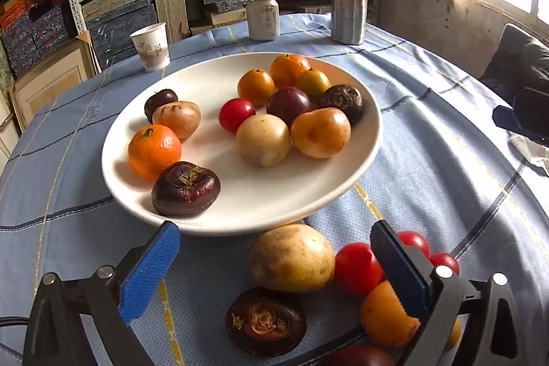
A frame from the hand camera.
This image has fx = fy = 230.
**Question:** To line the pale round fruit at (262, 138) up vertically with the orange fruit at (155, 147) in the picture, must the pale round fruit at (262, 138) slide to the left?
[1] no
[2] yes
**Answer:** [2] yes

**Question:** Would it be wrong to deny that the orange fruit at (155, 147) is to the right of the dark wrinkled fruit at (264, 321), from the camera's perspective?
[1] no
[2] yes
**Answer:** [1] no

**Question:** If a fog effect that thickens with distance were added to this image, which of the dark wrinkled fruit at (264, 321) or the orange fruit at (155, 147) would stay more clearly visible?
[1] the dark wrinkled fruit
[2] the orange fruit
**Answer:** [1] the dark wrinkled fruit

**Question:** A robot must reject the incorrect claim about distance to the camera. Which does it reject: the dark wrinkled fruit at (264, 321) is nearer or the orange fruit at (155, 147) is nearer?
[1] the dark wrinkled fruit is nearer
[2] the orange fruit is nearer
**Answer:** [2] the orange fruit is nearer

